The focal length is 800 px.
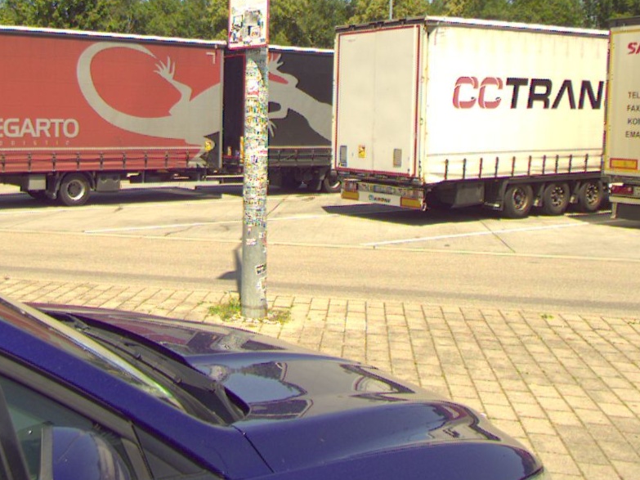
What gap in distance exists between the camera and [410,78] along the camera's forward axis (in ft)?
52.7

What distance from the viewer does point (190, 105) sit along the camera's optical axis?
66.5ft

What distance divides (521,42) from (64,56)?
33.1 feet

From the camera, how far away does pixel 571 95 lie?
19733mm

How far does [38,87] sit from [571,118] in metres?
12.2

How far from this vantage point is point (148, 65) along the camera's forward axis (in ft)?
63.2

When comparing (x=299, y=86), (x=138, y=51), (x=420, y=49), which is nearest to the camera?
(x=420, y=49)

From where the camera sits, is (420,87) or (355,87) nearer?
(420,87)

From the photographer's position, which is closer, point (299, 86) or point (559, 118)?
point (559, 118)

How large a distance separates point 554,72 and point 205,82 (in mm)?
8154

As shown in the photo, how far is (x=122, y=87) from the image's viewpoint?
18863 mm

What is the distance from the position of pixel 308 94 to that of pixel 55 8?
2604 cm

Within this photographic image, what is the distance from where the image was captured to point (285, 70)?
22.2 m

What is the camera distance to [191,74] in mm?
20126

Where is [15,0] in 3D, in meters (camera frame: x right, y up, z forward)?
(-16.79, 12.77, 41.79)

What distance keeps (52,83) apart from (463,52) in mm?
8986

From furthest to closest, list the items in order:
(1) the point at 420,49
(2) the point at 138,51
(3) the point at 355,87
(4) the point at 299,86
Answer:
(4) the point at 299,86
(2) the point at 138,51
(3) the point at 355,87
(1) the point at 420,49

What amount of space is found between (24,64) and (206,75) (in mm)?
5008

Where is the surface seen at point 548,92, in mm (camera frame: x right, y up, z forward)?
(4941, 3192, 19106)

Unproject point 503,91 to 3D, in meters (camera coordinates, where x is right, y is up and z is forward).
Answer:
(3.75, 3.05, 17.99)

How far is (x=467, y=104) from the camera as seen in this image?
1743 cm

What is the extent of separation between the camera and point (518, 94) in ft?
60.5

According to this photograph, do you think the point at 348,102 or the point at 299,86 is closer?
the point at 348,102
